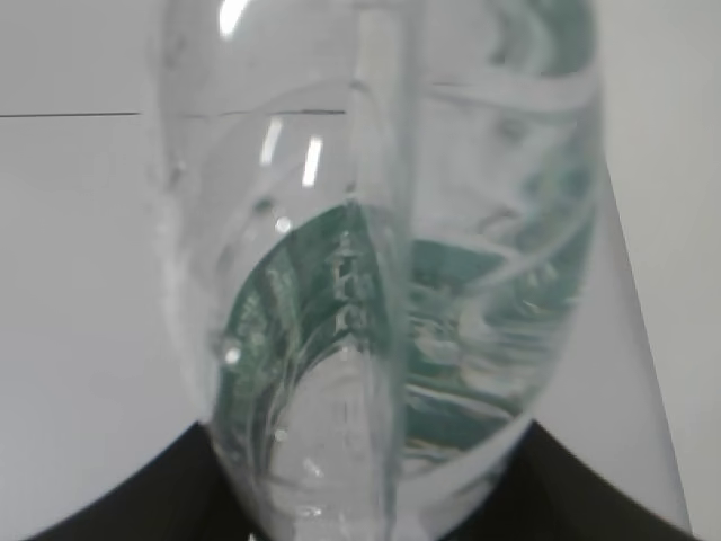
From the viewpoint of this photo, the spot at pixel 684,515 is 38.2 cm away.
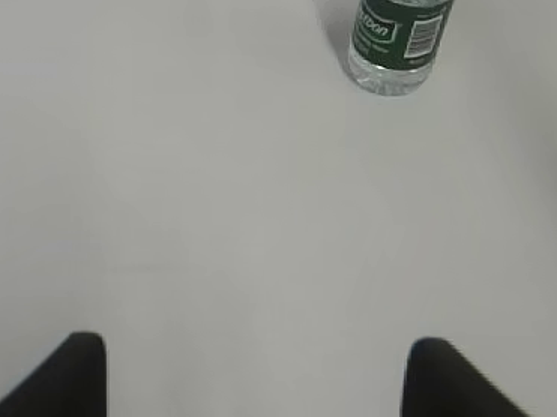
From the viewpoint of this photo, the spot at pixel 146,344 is 38.2 cm away.
